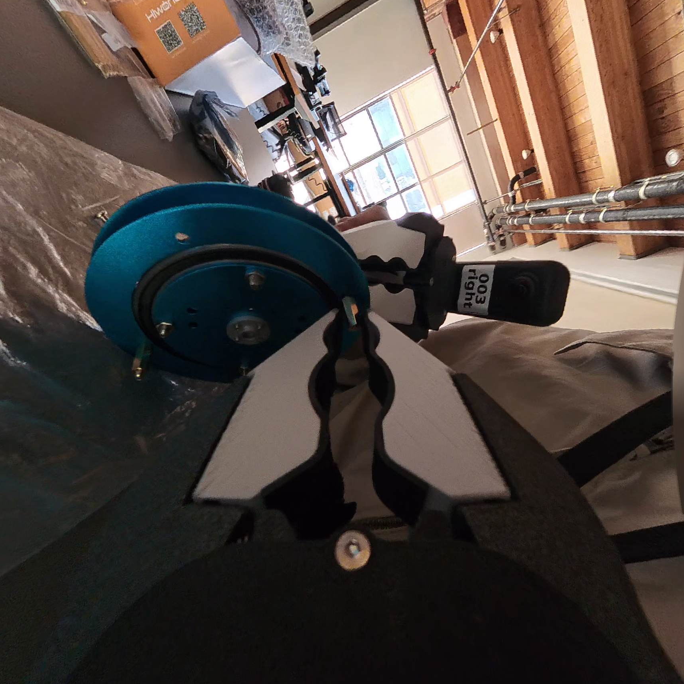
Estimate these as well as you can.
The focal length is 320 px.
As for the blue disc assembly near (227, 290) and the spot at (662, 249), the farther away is the spot at (662, 249).
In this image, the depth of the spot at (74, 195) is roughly 17 centimetres.
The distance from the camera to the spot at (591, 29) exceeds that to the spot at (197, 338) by 246 centimetres.
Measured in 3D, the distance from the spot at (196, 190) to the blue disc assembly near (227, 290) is 4 centimetres.
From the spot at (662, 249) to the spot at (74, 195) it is 450 centimetres.
